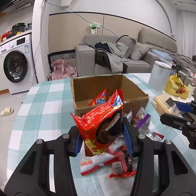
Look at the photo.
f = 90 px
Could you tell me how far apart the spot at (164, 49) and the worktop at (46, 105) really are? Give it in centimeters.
316.8 centimeters
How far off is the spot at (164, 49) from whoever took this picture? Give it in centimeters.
198.8 centimeters
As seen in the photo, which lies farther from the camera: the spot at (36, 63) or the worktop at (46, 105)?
the spot at (36, 63)
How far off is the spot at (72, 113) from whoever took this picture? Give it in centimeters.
34.2 centimeters
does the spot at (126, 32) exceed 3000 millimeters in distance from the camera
no
